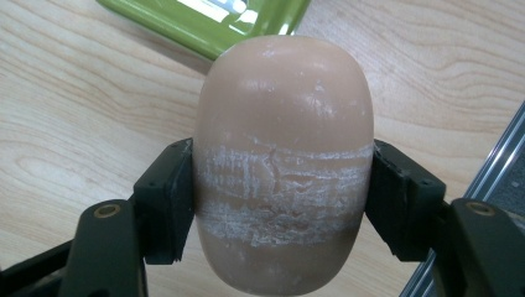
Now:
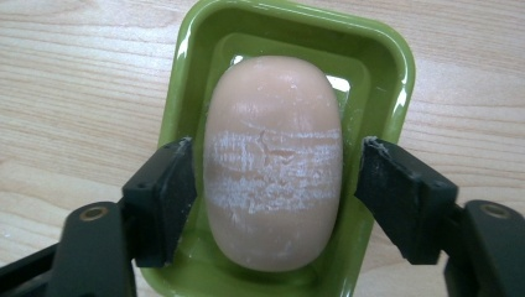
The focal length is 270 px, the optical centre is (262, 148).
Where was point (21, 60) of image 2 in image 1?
out of view
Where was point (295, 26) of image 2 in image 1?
out of view
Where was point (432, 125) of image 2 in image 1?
out of view
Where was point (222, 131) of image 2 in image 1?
moved
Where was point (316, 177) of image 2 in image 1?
moved
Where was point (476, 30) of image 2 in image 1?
out of view
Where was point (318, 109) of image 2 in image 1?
moved
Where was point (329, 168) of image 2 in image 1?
moved
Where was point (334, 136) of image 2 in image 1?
moved
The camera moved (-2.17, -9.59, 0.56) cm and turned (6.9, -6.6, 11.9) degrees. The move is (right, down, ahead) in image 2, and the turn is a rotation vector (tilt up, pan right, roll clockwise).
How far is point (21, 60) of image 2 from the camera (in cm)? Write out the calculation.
In image 1: out of view, so can't triangulate
Depth by eye ≈ 14.5 cm
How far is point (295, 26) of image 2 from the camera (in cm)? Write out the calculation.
In image 1: out of view, so can't triangulate
Depth by eye ≈ 10.4 cm
